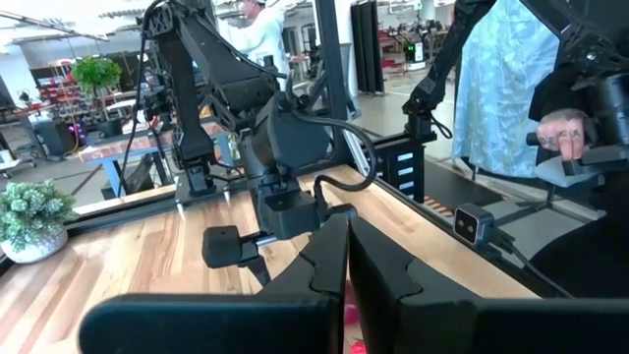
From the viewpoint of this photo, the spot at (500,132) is 2.12 m away.
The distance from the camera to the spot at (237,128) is 0.34 m.
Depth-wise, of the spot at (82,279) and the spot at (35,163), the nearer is the spot at (82,279).
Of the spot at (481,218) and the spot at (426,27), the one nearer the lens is the spot at (481,218).
